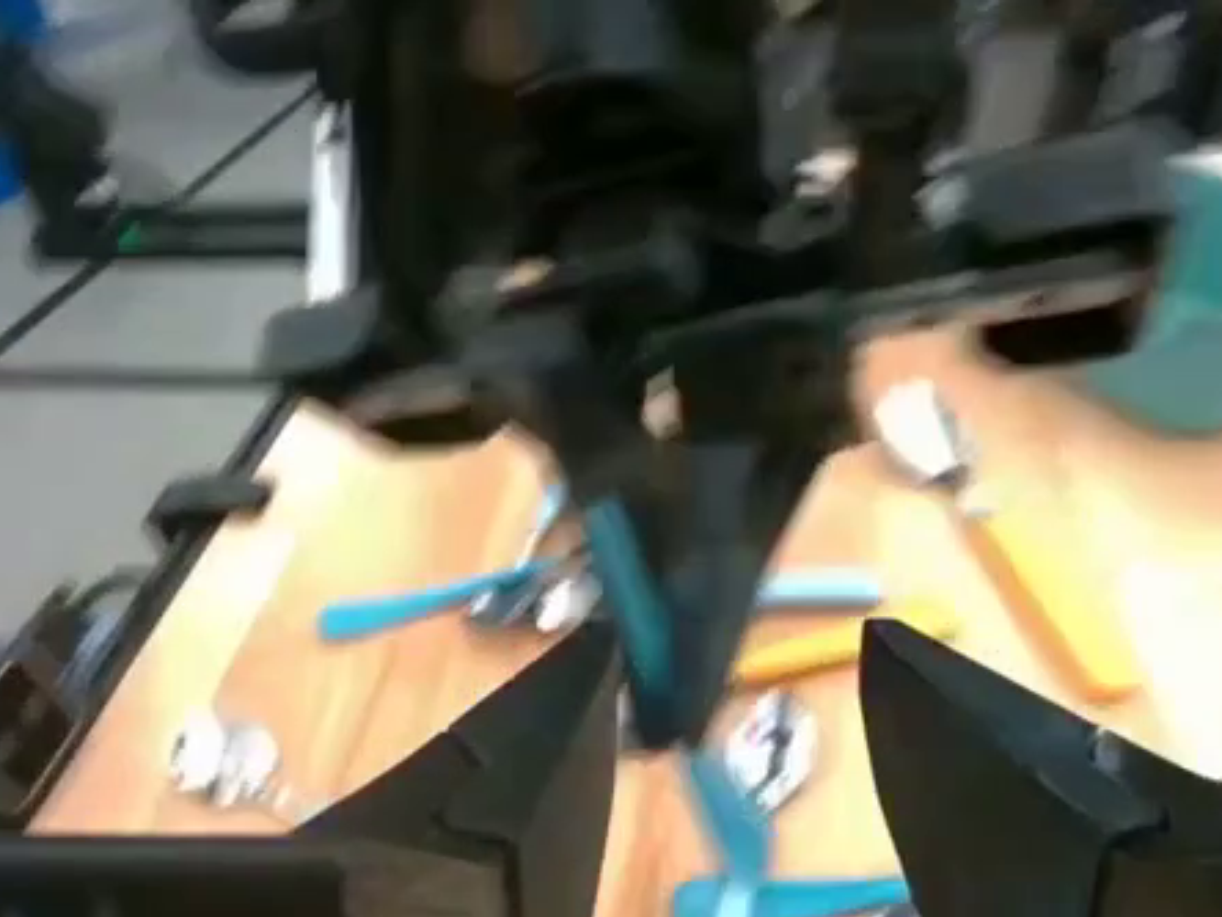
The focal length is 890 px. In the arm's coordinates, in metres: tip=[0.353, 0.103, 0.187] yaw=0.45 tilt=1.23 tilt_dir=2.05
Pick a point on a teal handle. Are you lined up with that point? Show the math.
Teal handle: at (796, 904)
Where the gripper would land if lowered vertically: below the picture
Offset right in the picture: about 0.016 m
Offset up in the picture: about 0.061 m
Picture right, in the arm's axes = (cos(yaw), sin(yaw)) = (cos(0.45), sin(0.45)) = (0.900, 0.435)
Picture up, in the arm's axes = (-sin(yaw), cos(yaw)) = (-0.435, 0.900)
Move = offset right * picture right + offset up * picture up = 0.016 * (0.900, 0.435) + 0.061 * (-0.435, 0.900) = (-0.012, 0.062) m
New position = tip + move = (0.353, 0.103) + (-0.012, 0.062) = (0.341, 0.165) m
Length of the move = sqrt((-0.012)^2 + 0.062^2) = 0.063 m
Lined up (within 0.02 m)? 0.063 >= 0.02, so no
